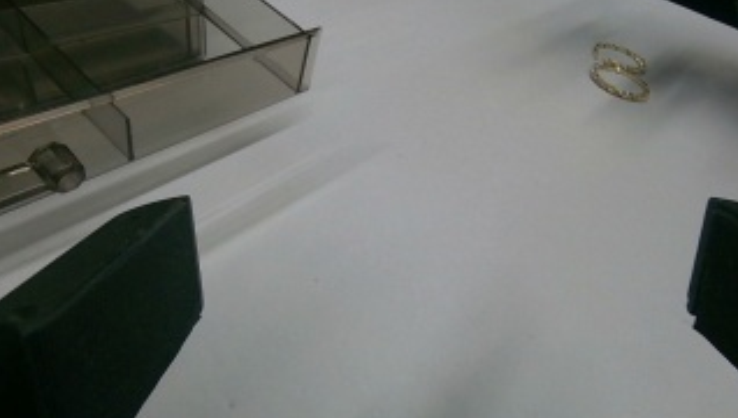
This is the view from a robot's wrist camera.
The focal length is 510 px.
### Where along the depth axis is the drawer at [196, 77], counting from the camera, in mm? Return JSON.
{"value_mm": 163}

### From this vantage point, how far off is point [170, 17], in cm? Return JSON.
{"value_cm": 23.4}

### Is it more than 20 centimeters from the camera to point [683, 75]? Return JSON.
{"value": true}

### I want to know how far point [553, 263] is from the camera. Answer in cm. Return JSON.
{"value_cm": 21.3}

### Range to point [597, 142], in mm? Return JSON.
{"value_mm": 288}

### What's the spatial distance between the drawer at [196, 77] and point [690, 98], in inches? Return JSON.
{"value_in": 13.8}

